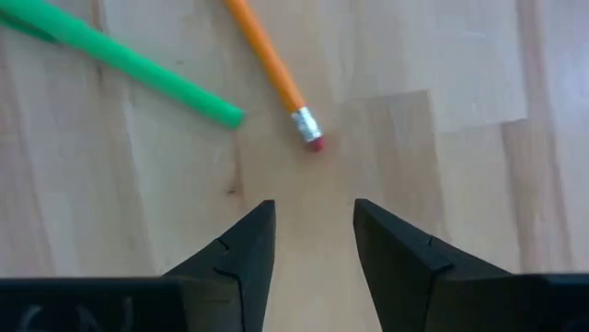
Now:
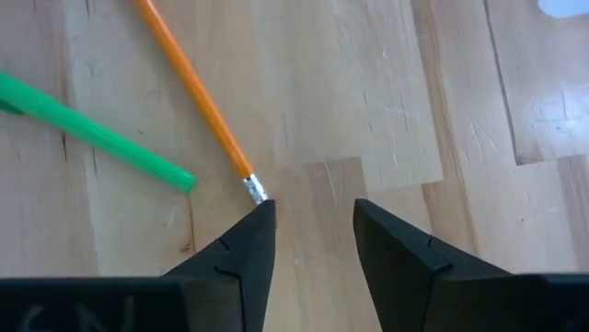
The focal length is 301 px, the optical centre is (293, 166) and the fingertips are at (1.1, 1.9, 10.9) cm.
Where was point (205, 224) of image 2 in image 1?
[252, 164]
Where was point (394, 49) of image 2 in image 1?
out of view
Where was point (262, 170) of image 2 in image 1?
[316, 104]
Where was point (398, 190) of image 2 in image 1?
[472, 130]
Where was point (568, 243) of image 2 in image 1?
out of view
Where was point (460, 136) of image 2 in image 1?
[553, 68]
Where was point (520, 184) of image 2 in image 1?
out of view
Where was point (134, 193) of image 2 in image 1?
[177, 130]
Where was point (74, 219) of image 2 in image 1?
[115, 158]
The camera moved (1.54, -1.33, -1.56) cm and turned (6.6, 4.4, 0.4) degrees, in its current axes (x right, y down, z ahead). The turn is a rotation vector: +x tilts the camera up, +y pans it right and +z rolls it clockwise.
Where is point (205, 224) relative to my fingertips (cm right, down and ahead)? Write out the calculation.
Match in image 1: (252, 164)
Lens distortion: small
With the camera's turn undone = (252, 164) rotated by (-6.6, -4.4, -0.4) degrees = (228, 199)
Shift in y = 199 − 224 = -25 px
Pixels from centre = 199 − 166 = 33 px
Depth = (focal length × move down − pixels from centre × move ahead) / shift = (301 × (-1.33) − 33 × (-1.56)) / (-25) = (-400.33 − (-51.48)) / (-25) = -348.85 / (-25) = 14.0 cm
Right of the camera = (x − centre x) × depth / focal length = (205 − 293) × 14.0 / 301 = -4.1 cm
Down from the camera = (y − centre y) × depth / focal length = (224 − 166) × 14.0 / 301 = 2.7 cm
Offset = (right, down, depth) − fingertips = (-4.1, 2.7, 14.0) − (1.1, 1.9, 10.9) = (-5.2, 0.8, 3.1) cm
Would closing now pinch that exact spot? no
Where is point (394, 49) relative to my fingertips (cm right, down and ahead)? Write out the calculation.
Match in image 1: out of view, so can't triangulate
Depth by eye ≈ 16.1 cm
Right of the camera = (x − centre x) × depth / focal length = (394 − 293) × 16.1 / 301 = 5.4 cm
Down from the camera = (y − centre y) × depth / focal length = (49 − 166) × 16.1 / 301 = -6.3 cm
Offset = (right, down, depth) − fingertips = (5.4, -6.3, 16.1) − (1.1, 1.9, 10.9) = (4.3, -8.2, 5.2) cm
Would closing now pinch that exact spot? no
